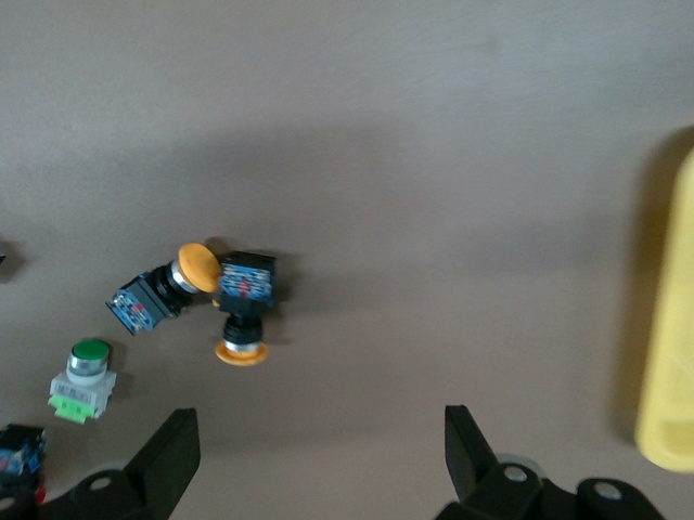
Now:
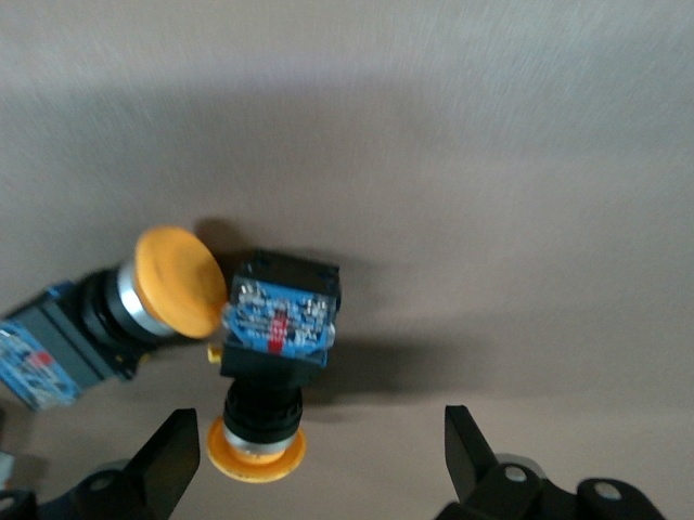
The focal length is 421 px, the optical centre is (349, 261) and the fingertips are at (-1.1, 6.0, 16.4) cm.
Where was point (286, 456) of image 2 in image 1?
[256, 353]
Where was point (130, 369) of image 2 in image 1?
[177, 311]
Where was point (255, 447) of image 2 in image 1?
[238, 347]
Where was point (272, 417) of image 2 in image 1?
[246, 331]
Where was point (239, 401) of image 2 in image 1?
[229, 324]
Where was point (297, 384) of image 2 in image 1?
[256, 313]
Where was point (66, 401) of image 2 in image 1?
[148, 329]
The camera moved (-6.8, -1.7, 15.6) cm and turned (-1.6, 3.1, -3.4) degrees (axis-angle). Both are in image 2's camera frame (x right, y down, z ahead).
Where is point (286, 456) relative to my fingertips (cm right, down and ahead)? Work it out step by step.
Match in image 1: (256, 353)
Lens distortion: small
With the camera's turn undone = (256, 353) rotated by (1.6, -3.1, 3.4) degrees = (227, 336)
Disparity in y = 336 − 456 = -120 px
Pixels from centre = 336 − 261 = 75 px
Depth = (focal length × move down − pixels from centre × move ahead) ÷ disparity = (421 × (-1.7) − 75 × 15.6) ÷ (-120) = (-715.7 − 1170) ÷ (-120) = -1885.7 ÷ (-120) = 15.7 cm
Right of the camera = (x − centre x) × depth ÷ focal length = (286 − 349) × 15.7 ÷ 421 = -2.3 cm
Down from the camera = (y − centre y) × depth ÷ focal length = (456 − 261) × 15.7 ÷ 421 = 7.3 cm
Offset = (right, down, depth) − fingertips = (-2.3, 7.3, 15.7) − (-1.1, 6.0, 16.4) = (-1.2, 1.3, -0.7) cm
Is that point where the fingertips would close? maybe
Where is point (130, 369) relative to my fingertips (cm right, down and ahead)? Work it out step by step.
Match in image 1: (177, 311)
Lens distortion: small
With the camera's turn undone = (177, 311) rotated by (1.6, -3.1, 3.4) degrees = (148, 289)
Disparity in y = 289 − 369 = -80 px
Pixels from centre = 289 − 261 = 28 px
Depth = (focal length × move down − pixels from centre × move ahead) ÷ disparity = (421 × (-1.7) − 28 × 15.6) ÷ (-80) = (-715.7 − 436.8) ÷ (-80) = -1152.5 ÷ (-80) = 14.4 cm
Right of the camera = (x − centre x) × depth ÷ focal length = (130 − 349) × 14.4 ÷ 421 = -7.5 cm
Down from the camera = (y − centre y) × depth ÷ focal length = (369 − 261) × 14.4 ÷ 421 = 3.7 cm
Offset = (right, down, depth) − fingertips = (-7.5, 3.7, 14.4) − (-1.1, 6.0, 16.4) = (-6.4, -2.3, -2.0) cm
Is that point where the fingertips would close? no
